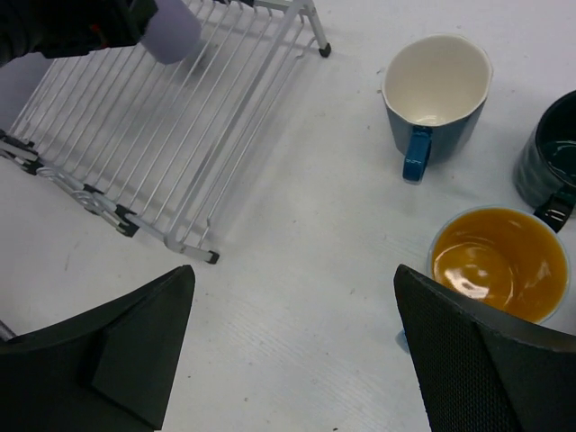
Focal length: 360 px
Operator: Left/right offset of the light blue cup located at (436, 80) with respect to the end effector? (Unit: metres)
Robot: right: 0.115 m
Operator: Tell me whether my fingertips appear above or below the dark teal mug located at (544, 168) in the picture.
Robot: below
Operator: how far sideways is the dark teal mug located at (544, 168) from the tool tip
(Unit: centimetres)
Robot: right: 19.0 cm
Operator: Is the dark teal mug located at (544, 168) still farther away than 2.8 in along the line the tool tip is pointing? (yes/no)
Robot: yes
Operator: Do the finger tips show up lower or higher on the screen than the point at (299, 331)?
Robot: higher
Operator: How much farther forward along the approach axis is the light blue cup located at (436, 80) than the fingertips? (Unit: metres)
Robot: 0.186 m
